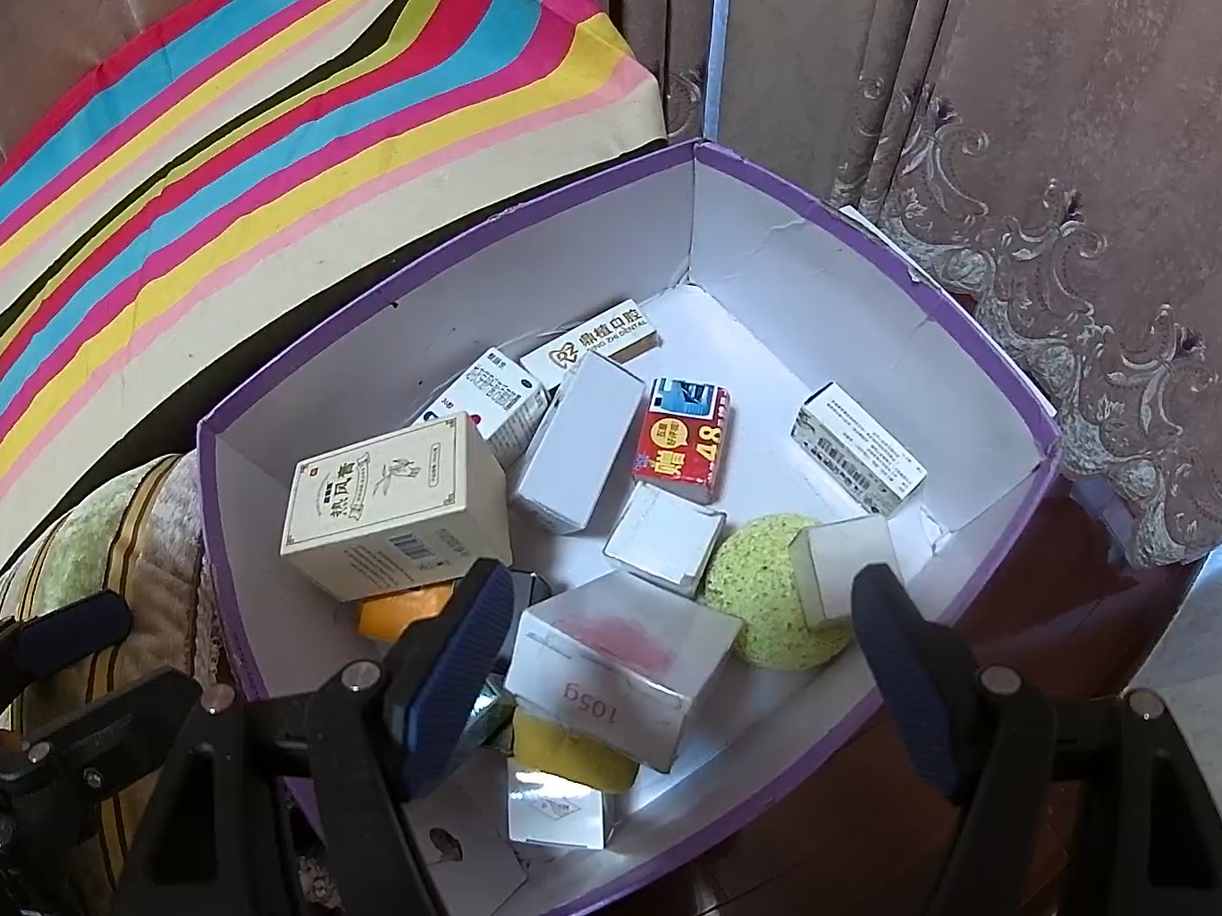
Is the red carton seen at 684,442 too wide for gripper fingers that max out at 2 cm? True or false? true
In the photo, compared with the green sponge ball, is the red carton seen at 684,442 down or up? up
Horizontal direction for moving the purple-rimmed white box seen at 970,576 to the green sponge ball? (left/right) left
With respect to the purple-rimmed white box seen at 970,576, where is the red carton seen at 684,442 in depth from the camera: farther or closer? farther
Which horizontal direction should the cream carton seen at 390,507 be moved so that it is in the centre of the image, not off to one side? right
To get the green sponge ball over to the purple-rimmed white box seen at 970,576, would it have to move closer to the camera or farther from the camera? closer
